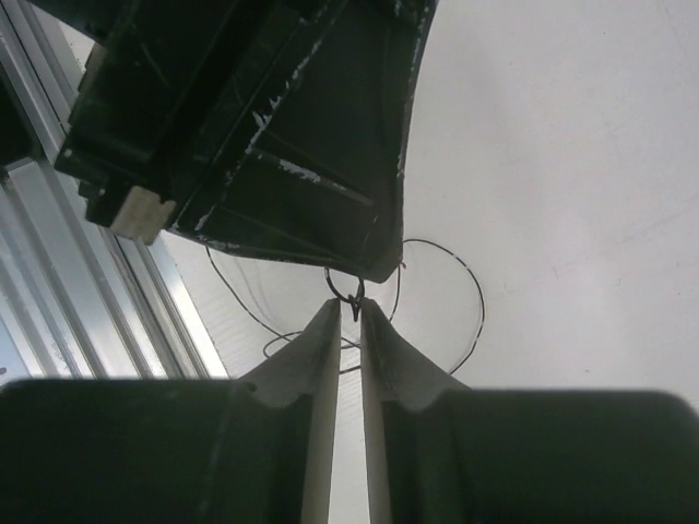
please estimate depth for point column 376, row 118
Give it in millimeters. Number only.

105

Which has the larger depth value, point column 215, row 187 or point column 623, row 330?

point column 623, row 330

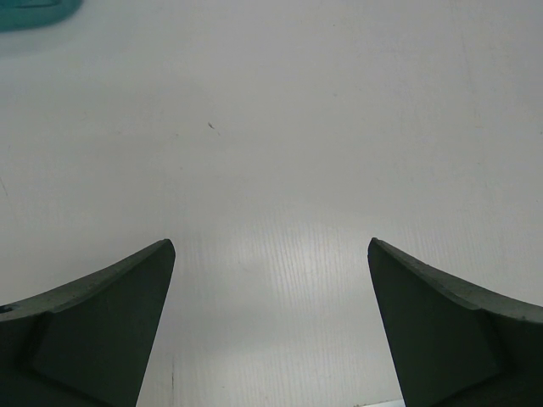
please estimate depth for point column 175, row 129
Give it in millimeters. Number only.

310

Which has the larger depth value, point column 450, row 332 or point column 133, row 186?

point column 133, row 186

